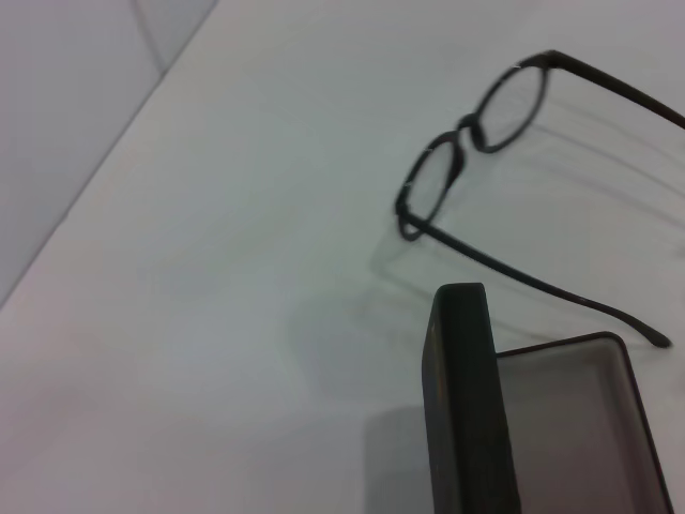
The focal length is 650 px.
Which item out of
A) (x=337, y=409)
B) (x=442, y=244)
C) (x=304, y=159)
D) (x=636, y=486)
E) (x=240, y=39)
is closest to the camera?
(x=636, y=486)

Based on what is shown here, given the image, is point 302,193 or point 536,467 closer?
point 536,467

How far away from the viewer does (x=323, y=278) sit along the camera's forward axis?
36.2 cm

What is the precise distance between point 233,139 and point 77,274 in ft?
0.437

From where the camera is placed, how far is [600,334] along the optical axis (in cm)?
31.1

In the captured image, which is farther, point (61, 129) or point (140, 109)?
point (140, 109)

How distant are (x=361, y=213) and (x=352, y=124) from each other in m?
0.078

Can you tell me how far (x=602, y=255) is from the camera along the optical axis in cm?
34.4

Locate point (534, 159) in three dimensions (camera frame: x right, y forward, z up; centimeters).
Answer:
(11.9, 39.1, 6.1)

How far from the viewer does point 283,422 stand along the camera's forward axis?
315mm

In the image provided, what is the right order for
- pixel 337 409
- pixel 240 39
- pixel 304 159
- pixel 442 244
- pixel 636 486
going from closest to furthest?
1. pixel 636 486
2. pixel 337 409
3. pixel 442 244
4. pixel 304 159
5. pixel 240 39

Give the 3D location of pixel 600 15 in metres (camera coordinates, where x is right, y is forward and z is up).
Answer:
(0.186, 0.462, 0.172)

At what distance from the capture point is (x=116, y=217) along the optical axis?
41.1 centimetres

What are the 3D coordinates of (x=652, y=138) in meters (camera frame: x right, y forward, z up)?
(0.186, 0.387, 0.072)

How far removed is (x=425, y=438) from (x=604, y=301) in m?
0.114

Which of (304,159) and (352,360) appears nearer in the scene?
(352,360)

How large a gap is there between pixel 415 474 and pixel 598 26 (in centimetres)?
33.9

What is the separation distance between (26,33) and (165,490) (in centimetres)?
25.4

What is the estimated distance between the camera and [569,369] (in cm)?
30.5

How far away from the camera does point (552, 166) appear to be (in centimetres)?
38.5

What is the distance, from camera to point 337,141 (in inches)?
16.73

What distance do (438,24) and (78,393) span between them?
35.0 cm

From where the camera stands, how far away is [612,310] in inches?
12.64
